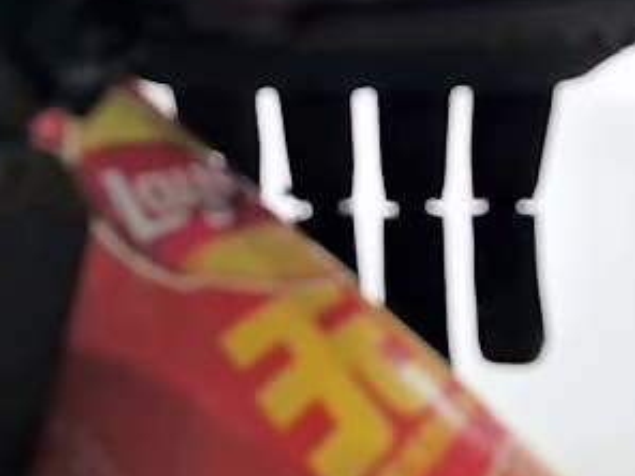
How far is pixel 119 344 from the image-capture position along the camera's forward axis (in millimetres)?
81

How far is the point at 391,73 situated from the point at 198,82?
24 millimetres

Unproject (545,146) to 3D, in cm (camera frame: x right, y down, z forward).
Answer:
(3.6, -1.5, 9.9)

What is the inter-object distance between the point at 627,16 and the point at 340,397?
5.6cm

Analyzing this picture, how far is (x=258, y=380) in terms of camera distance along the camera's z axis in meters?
0.080

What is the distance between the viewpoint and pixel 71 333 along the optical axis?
0.082 metres

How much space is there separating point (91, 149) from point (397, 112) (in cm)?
4.3

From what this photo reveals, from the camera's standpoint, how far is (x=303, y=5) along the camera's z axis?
0.216 feet

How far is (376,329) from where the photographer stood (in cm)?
8.5

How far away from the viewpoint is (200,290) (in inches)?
3.24

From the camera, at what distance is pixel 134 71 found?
0.078m

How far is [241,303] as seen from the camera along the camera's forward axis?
0.082 metres

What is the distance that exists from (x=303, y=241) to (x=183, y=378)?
2.3 centimetres

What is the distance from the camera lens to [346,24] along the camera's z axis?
0.228ft

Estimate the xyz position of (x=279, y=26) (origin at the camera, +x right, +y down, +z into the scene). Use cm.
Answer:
(-0.4, -2.3, 7.0)

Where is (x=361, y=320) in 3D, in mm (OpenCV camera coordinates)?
(6, 11, 85)

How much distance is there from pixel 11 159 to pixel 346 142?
0.050 m

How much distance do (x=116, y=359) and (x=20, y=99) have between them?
0.104 ft
